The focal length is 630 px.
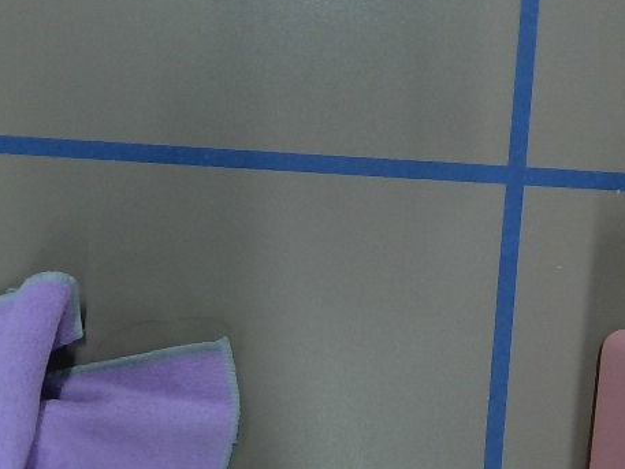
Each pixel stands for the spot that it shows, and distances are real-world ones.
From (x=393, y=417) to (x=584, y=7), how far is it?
244mm

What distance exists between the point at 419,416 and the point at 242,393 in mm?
98

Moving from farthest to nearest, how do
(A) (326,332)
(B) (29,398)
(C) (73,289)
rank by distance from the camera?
(A) (326,332) > (C) (73,289) > (B) (29,398)

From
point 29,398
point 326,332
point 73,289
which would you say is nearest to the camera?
point 29,398

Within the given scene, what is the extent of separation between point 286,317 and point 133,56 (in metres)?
0.163

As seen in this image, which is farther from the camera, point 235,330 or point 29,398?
point 235,330

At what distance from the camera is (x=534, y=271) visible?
0.345m

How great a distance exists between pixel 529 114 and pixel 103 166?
23.2 cm

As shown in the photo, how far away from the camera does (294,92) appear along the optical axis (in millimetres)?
344

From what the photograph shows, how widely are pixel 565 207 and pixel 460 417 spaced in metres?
0.128

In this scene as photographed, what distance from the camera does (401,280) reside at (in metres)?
0.345

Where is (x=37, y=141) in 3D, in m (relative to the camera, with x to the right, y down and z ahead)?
(-0.148, -0.050, 0.342)

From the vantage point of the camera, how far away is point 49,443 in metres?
0.301

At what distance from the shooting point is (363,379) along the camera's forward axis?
1.130ft

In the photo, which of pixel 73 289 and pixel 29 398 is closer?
pixel 29 398

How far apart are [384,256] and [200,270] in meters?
0.101

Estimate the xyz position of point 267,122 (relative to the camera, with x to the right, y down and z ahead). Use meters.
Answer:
(-0.024, -0.060, 0.344)

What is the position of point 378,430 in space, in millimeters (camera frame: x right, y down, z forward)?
(36, 108, 345)

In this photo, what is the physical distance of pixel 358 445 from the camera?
1.130 feet

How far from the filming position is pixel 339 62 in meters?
0.344

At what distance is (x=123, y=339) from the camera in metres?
0.342

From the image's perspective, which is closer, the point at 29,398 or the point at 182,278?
the point at 29,398

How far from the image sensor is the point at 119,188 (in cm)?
34.3
